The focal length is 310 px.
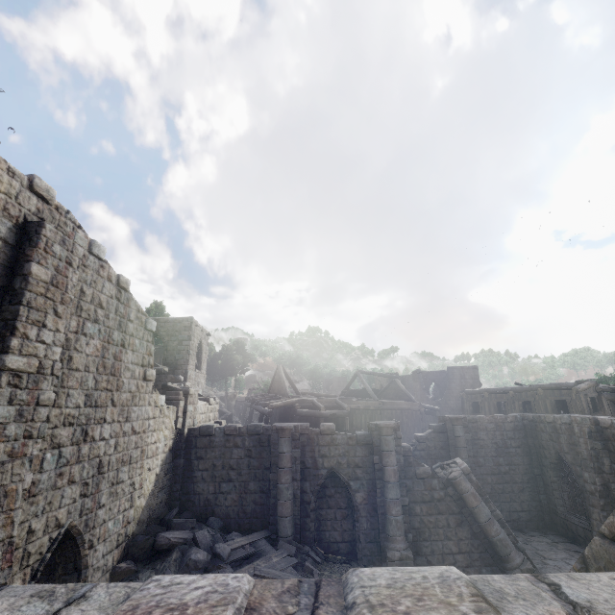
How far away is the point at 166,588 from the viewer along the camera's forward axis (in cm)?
150

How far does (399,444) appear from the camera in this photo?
13930 millimetres

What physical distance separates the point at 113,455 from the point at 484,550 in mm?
14976

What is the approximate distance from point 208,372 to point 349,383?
138 ft

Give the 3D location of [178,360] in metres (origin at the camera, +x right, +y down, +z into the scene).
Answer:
(-11.00, 4.54, 26.17)

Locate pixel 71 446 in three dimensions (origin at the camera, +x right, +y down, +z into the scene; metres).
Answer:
(-6.20, 3.65, 8.08)

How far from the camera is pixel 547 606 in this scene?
1.33 metres

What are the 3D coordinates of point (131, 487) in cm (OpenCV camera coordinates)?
(-609, 623, 1062)

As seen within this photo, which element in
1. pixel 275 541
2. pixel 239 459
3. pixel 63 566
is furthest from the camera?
pixel 239 459

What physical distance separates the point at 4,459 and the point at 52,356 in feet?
7.00

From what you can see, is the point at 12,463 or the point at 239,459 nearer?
the point at 12,463

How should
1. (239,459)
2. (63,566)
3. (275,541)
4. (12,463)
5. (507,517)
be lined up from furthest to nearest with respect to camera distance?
(507,517)
(239,459)
(275,541)
(63,566)
(12,463)

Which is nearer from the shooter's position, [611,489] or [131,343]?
[131,343]

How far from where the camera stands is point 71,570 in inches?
322

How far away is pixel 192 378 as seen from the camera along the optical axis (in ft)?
89.7

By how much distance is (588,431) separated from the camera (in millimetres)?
14133

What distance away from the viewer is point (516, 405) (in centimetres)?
2400

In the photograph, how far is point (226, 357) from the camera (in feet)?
230

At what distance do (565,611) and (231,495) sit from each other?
15.0 metres

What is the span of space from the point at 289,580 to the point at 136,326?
11477 millimetres

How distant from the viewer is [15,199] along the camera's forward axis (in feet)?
22.0

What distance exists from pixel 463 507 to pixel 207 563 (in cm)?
1054
